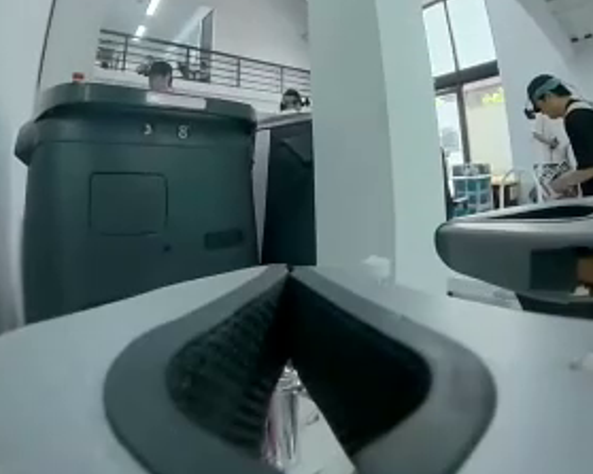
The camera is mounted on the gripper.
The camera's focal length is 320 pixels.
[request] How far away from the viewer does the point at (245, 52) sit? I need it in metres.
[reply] 5.23 m.
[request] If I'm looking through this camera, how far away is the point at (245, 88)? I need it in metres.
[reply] 5.40 m.
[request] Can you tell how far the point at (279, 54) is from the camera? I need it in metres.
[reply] 5.64 m.
